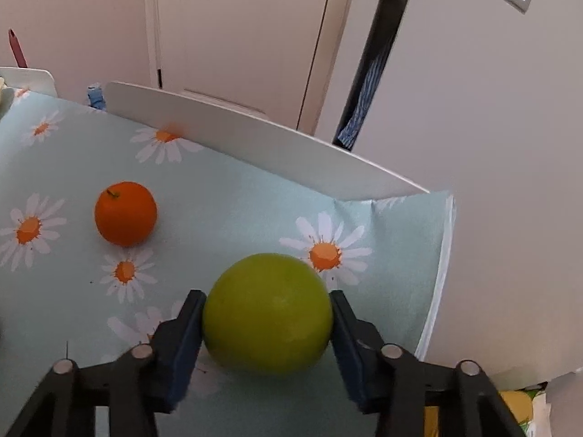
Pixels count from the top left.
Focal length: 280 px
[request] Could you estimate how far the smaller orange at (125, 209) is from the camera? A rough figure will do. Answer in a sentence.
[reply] Its depth is about 13 cm.
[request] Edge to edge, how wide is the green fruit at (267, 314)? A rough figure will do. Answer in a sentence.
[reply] I'd put it at 5 cm.
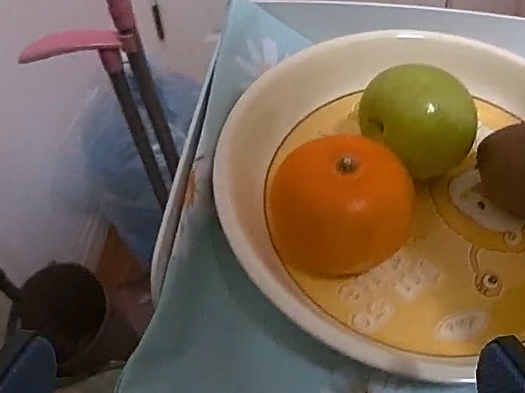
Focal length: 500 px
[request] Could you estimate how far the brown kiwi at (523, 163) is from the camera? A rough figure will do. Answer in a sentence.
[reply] Its depth is about 20 cm.
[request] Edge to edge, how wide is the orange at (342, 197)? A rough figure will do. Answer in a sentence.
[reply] I'd put it at 6 cm.
